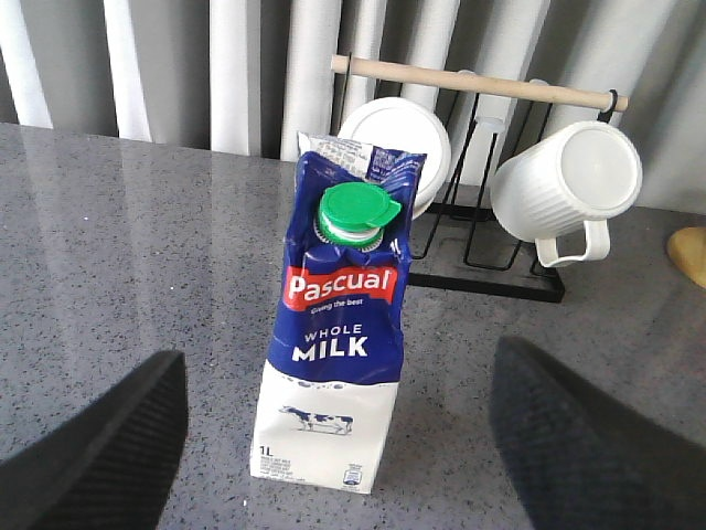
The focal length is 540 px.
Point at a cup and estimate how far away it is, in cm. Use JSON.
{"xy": [579, 177], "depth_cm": 40.3}
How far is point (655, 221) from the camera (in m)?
0.659
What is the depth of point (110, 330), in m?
0.410
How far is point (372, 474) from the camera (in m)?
0.318
